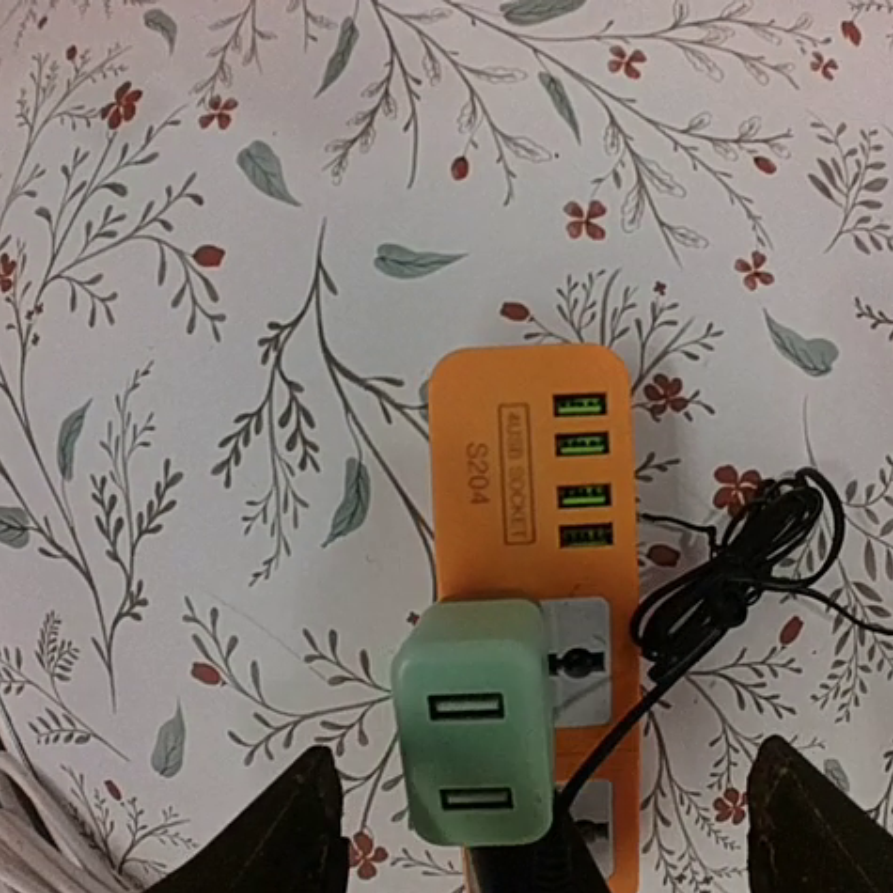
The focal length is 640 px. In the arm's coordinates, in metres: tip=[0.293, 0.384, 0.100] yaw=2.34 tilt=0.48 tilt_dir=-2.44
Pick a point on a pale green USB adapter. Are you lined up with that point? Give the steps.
Pale green USB adapter: at (469, 672)
Spot straight below the gripper: (542, 760)
Error right in the image ≈ -0.012 m
Error up in the image ≈ 0.016 m
Image right, in the arm's axes = (cos(yaw), sin(yaw)) = (cos(2.34), sin(2.34)) = (-0.696, 0.718)
Image up, in the arm's axes = (-sin(yaw), cos(yaw)) = (-0.718, -0.696)
Move = error right * image right + error up * image up = -0.012 * (-0.696, 0.718) + 0.016 * (-0.718, -0.696) = (-0.003, -0.020) m
Target = tip + move = (0.293, 0.384) + (-0.003, -0.020) = (0.290, 0.364) m
Distance to move = sqrt((-0.003)^2 + (-0.020)^2) = 0.02022 m
Lined up (within 0.02 m)? 0.02022 >= 0.02, so no
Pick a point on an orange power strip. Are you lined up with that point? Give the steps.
Orange power strip: at (531, 431)
Spot straight below the gripper: (542, 760)
Error right in the image ≈ 0.000 m
Error up in the image ≈ 0.059 m
Image right, in the arm's axes = (cos(yaw), sin(yaw)) = (cos(2.34), sin(2.34)) = (-0.696, 0.718)
Image up, in the arm's axes = (-sin(yaw), cos(yaw)) = (-0.718, -0.696)
Move = error right * image right + error up * image up = 0.000 * (-0.696, 0.718) + 0.059 * (-0.718, -0.696) = (-0.042, -0.041) m
Target = tip + move = (0.293, 0.384) + (-0.042, -0.041) = (0.251, 0.343) m
Distance to move = sqrt((-0.042)^2 + (-0.041)^2) = 0.059 m
Lined up (within 0.02 m)? 0.059 >= 0.02, so no
